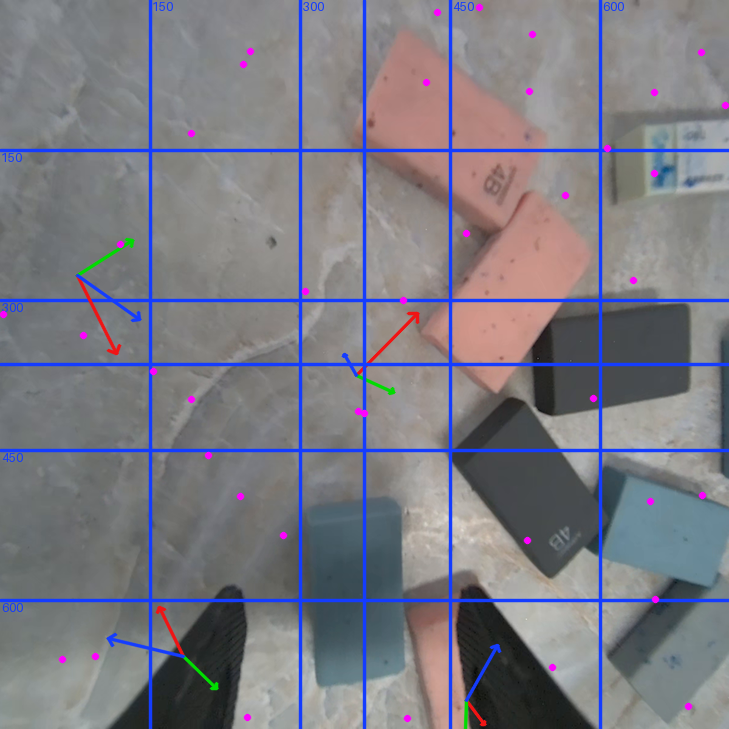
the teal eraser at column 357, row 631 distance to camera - 10.8 centimeters.
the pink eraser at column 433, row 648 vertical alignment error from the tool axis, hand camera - Down by 2.7 centimeters.
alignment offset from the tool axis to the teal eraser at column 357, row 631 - Right by 0.1 centimeters, down by 1.8 centimeters.
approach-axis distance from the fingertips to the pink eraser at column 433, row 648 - 0.6 centimeters.
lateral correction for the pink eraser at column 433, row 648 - Right.
